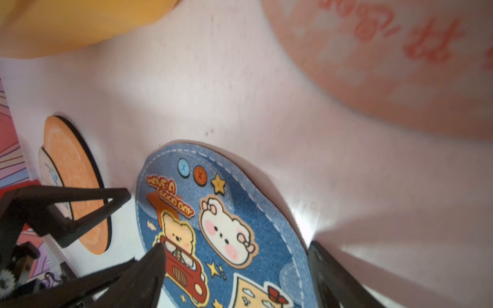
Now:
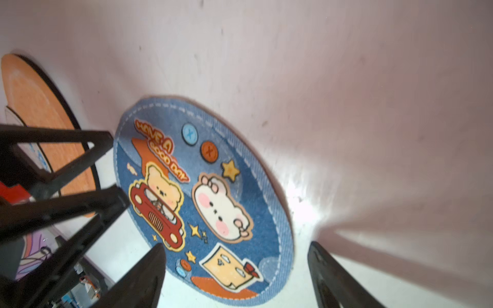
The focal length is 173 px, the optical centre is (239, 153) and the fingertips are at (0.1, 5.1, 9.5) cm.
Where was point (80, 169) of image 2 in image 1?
[99, 220]
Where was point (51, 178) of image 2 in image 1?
[75, 227]
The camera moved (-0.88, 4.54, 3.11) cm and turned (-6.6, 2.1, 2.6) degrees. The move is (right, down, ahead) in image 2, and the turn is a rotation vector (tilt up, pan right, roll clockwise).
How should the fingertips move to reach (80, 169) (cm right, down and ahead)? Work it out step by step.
In image 1: (99, 220)
Lens distortion: small, but non-square pixels can throw off triangulation
Depth by eye ≈ 16.7 cm
Right of the camera ≈ -15.4 cm
Down from the camera ≈ 1.4 cm
From the fingertips = (right, down, depth) - fingertips = (-15.4, 1.4, 16.7) - (0.1, 5.1, 9.5) = (-15.5, -3.7, 7.2) cm
Between the fingers? no
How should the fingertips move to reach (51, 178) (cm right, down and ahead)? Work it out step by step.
In image 1: (75, 227)
Lens distortion: small
Corrected for the turn = (75, 227) rotated by (6.6, -2.1, -2.6) degrees = (73, 214)
Disparity in y = 214 - 178 = 36 px
Pixels from centre = 214 - 153 = 61 px
Depth = (focal length * move down - pixels from centre * move ahead) / disparity = (173 * 4.54 - 61 * 3.11) / 36 = (785.42 - 189.71) / 36 = 595.71 / 36 = 16.5 cm
Right of the camera ≈ -18.0 cm
Down from the camera ≈ 2.2 cm
From the fingertips = (right, down, depth) - fingertips = (-18.0, 2.2, 16.5) - (0.1, 5.1, 9.5) = (-18.1, -2.9, 7.0) cm
Between the fingers? no
